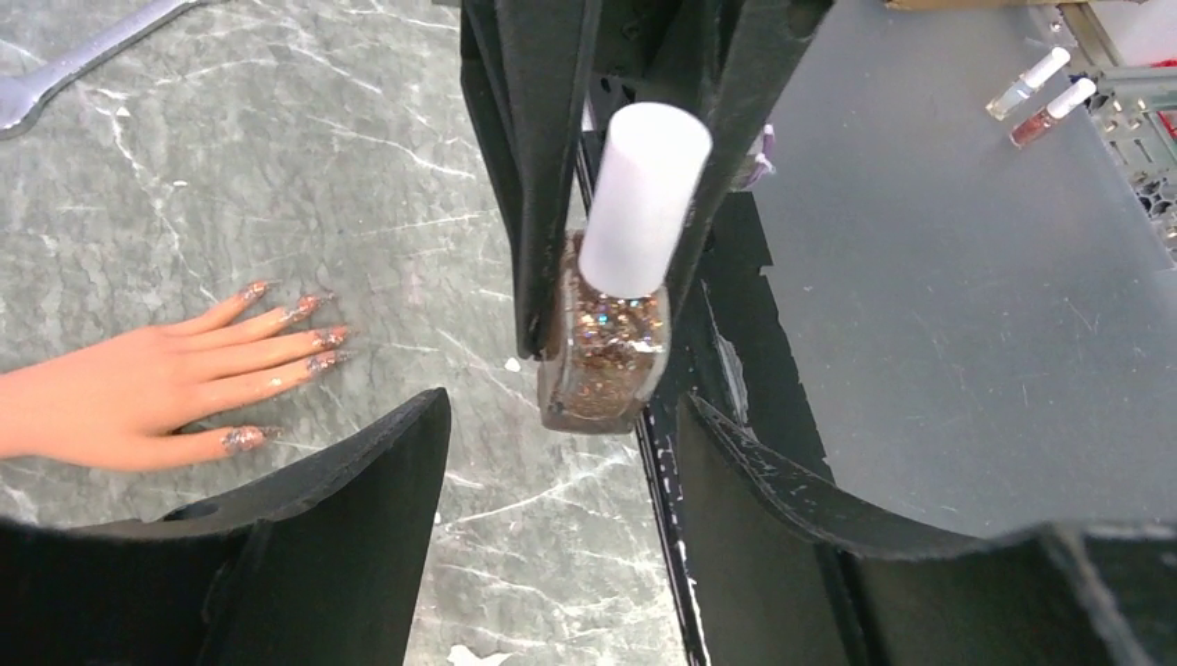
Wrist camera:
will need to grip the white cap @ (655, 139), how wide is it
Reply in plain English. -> The width across the white cap @ (655, 139) works out to 1.5 centimeters.
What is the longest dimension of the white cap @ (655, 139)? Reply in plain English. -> The overall length of the white cap @ (655, 139) works out to 3.2 centimeters.
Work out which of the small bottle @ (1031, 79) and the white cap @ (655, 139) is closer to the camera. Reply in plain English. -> In this photo, of the small bottle @ (1031, 79) and the white cap @ (655, 139), the one closer to the camera is the white cap.
